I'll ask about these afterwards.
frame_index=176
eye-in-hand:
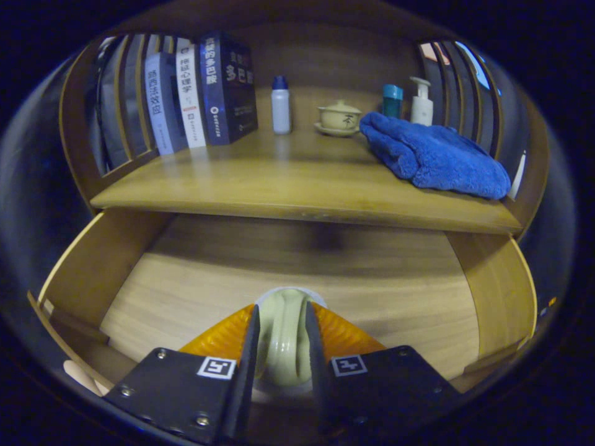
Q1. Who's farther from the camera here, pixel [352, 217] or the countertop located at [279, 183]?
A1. countertop located at [279, 183]

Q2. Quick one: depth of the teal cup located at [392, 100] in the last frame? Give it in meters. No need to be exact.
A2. 0.28

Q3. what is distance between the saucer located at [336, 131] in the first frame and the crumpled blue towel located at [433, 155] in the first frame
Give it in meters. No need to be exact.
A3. 0.21

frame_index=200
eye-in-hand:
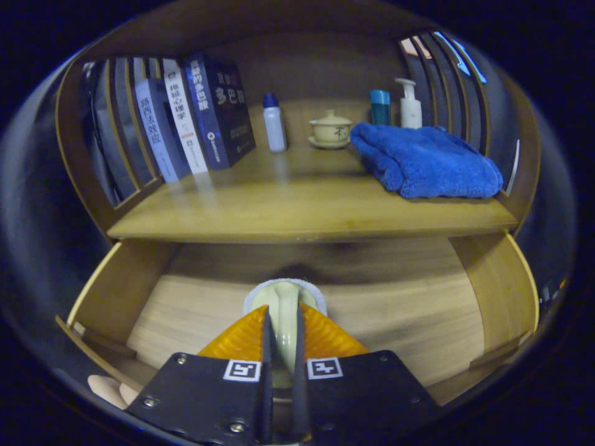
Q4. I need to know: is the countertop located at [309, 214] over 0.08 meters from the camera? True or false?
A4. true

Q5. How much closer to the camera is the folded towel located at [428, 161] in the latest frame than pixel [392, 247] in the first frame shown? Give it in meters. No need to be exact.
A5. 0.10

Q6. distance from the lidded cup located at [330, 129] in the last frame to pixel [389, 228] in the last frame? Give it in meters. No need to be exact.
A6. 0.25

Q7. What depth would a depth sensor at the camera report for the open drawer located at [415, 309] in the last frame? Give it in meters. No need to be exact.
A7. 0.19

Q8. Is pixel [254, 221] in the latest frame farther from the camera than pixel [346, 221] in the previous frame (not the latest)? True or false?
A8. true

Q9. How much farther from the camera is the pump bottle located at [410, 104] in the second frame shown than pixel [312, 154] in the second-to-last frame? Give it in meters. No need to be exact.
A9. 0.05

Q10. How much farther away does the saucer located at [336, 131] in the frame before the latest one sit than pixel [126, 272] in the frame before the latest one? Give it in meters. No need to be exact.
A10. 0.11

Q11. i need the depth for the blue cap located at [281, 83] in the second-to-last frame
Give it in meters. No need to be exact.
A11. 0.27

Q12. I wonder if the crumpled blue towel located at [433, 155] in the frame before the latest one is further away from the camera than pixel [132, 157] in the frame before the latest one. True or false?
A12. false

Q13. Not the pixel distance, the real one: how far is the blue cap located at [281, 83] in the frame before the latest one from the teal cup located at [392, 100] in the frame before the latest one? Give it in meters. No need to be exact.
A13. 0.20

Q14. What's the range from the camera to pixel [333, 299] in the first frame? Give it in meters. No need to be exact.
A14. 0.20

